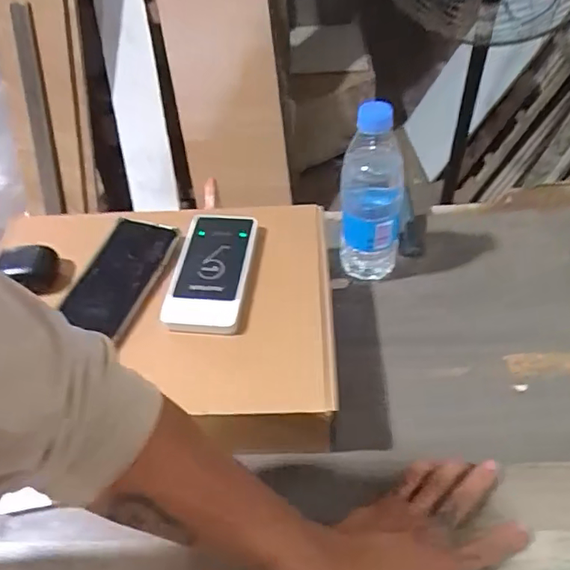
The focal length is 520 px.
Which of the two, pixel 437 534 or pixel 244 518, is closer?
pixel 244 518

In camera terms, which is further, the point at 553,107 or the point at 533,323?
the point at 553,107

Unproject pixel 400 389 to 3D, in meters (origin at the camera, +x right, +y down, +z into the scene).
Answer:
(0.117, 0.106, 0.533)

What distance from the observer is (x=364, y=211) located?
1.852 feet

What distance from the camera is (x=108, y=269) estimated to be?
1.747ft

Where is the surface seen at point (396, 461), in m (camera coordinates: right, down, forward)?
(0.105, 0.166, 0.492)

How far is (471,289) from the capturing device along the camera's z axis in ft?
2.003

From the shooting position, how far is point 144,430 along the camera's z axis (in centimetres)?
29.2

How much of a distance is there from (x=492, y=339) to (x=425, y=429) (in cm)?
13.5

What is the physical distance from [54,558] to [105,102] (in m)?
1.333

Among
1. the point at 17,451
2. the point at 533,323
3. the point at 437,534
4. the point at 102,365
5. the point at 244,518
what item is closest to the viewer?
the point at 17,451

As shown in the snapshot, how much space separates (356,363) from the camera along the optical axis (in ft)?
1.876

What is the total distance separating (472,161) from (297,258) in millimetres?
1402

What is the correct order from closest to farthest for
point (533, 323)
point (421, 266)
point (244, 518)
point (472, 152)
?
point (244, 518) → point (533, 323) → point (421, 266) → point (472, 152)

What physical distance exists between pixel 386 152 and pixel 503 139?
4.518ft

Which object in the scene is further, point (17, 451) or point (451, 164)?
point (451, 164)

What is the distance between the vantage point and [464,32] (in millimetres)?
1195

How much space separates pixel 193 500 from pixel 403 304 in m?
0.358

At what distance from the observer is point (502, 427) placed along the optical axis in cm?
50.7

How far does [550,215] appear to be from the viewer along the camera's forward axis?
657mm

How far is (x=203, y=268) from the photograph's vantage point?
20.67 inches

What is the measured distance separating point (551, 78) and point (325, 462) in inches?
59.72

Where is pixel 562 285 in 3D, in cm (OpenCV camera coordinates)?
(31.7, 0.0, 60.0)
